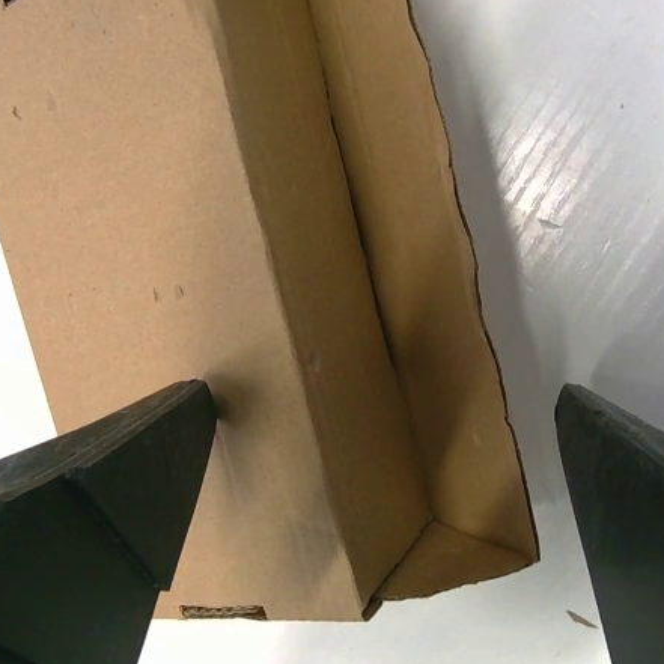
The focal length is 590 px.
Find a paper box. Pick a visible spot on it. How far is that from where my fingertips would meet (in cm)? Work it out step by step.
Where the fingertips would meet: at (382, 392), depth ≈ 15.0 cm
Paper box: at (185, 232), depth ≈ 14.5 cm
Forward = object depth - fingertip depth = 14.5 - 15.0 = -0.5 cm
Right of the fingertips ≈ -4.9 cm
Down from the fingertips ≈ -4.0 cm
Distance = √(forward² + right² + down²) = √((-0.5)² + (-4.9)² + (-4.0)²) = 6.3 cm
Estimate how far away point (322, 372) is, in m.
0.148
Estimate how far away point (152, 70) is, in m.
0.141
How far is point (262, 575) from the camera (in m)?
0.156
